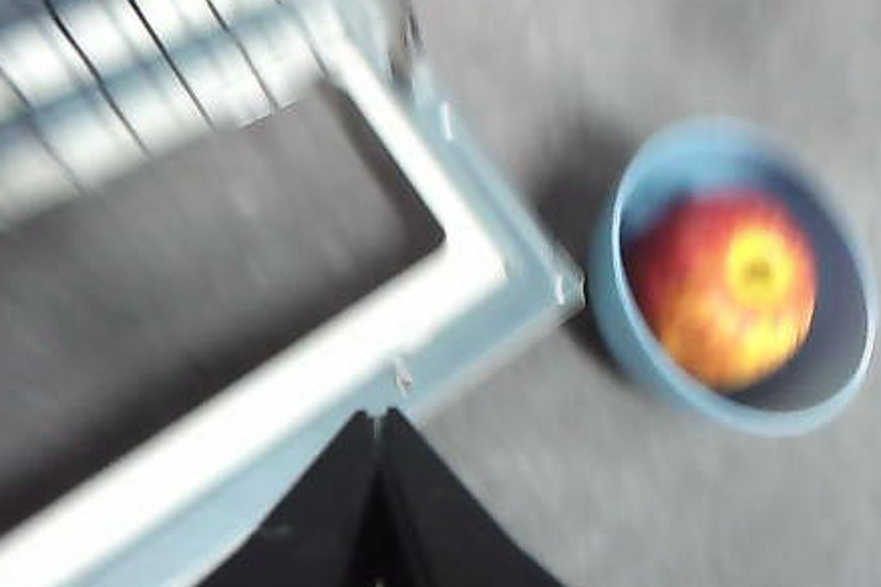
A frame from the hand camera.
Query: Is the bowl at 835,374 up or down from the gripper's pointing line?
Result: down
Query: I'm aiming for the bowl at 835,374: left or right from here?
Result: right
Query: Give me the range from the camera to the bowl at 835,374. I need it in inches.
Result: roughly 14.6 inches
